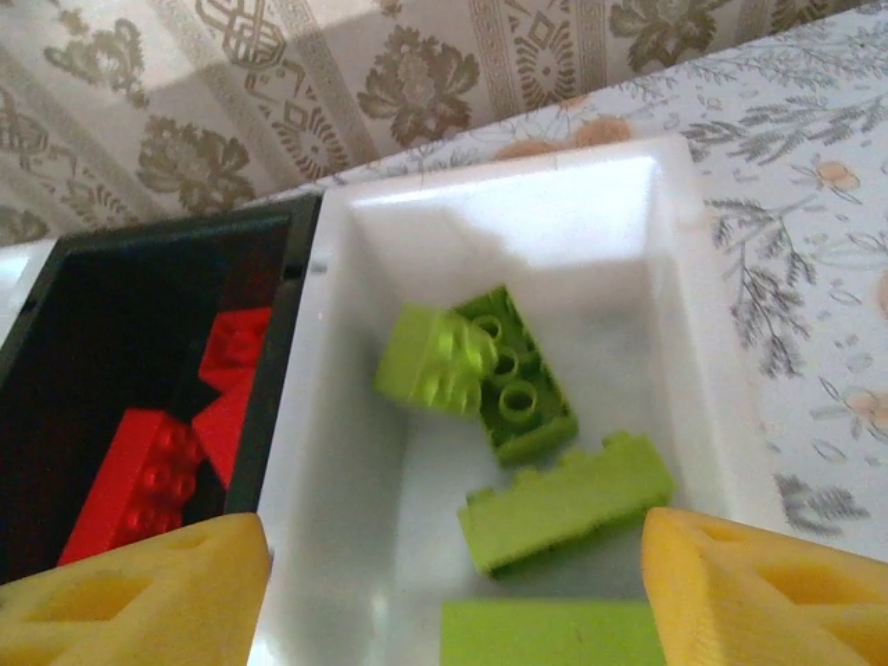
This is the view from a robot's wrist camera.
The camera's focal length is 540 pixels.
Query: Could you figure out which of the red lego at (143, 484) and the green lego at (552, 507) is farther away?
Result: red lego
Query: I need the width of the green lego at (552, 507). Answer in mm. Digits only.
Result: 21
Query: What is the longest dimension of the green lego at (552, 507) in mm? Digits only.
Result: 63
